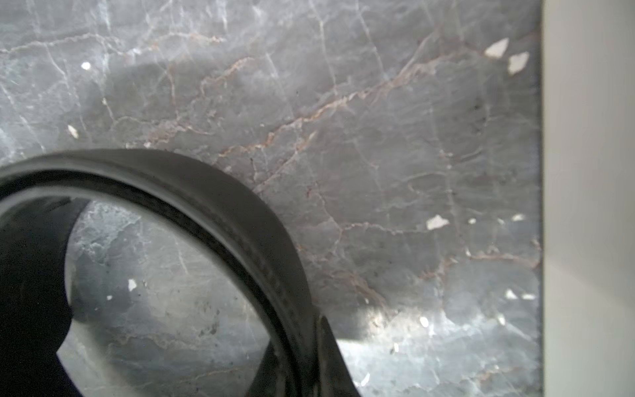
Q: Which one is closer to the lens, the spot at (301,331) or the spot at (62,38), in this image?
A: The spot at (301,331)
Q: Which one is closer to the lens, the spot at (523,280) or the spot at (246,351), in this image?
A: The spot at (523,280)
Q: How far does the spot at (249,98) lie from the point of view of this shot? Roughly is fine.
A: Approximately 8 centimetres
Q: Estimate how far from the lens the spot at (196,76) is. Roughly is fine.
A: Approximately 8 centimetres
